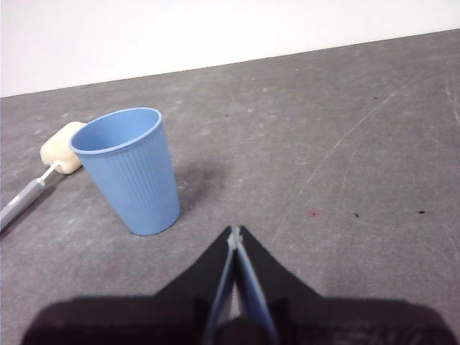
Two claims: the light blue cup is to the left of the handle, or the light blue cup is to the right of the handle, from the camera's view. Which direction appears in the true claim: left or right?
right
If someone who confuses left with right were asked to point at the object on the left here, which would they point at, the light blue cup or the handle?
the light blue cup
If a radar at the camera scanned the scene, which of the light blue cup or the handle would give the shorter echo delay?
the light blue cup
